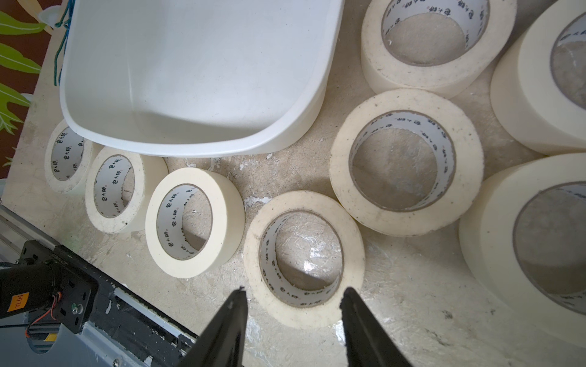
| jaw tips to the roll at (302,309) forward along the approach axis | 0.055 m |
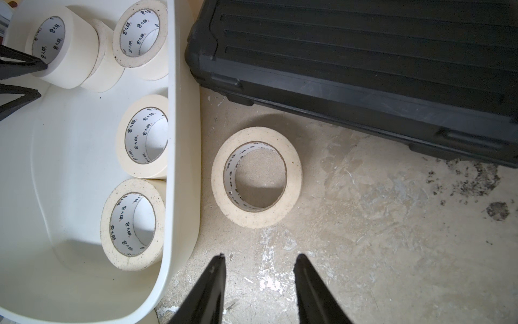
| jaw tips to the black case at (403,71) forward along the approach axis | 0.110 m |
